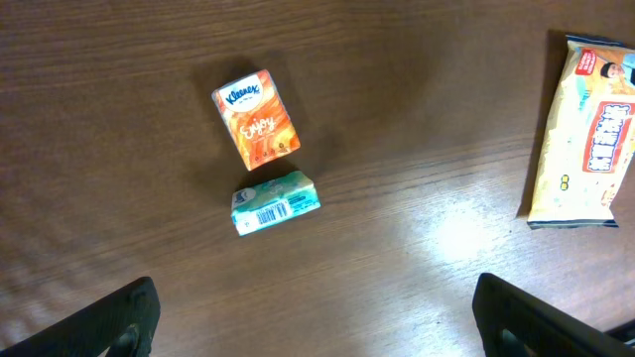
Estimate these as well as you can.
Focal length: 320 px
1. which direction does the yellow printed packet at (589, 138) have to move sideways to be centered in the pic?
left
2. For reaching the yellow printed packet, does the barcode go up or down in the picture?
up
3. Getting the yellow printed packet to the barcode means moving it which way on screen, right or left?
left
